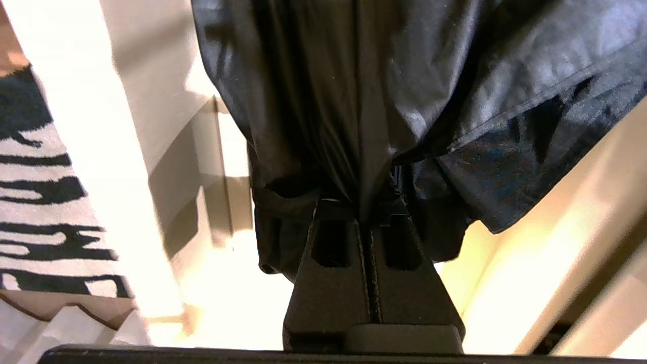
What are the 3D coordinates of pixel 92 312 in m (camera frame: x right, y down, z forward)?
(-0.606, 0.335, 0.847)

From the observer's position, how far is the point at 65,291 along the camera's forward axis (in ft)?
2.62

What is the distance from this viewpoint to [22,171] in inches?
23.92

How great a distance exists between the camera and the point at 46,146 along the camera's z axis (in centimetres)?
57.6

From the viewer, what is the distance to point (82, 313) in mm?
842

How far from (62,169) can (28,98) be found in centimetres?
13.4

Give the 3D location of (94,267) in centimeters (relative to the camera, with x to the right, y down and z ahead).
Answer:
(-52.9, 19.2, 74.6)

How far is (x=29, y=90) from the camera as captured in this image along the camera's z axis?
0.52 meters

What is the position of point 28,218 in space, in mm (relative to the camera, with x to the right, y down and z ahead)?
(-616, 71, 673)

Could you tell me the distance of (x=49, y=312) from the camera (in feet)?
2.82

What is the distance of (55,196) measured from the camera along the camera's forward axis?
63.9cm

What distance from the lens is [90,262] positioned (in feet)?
2.41

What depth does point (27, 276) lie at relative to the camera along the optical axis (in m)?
0.77
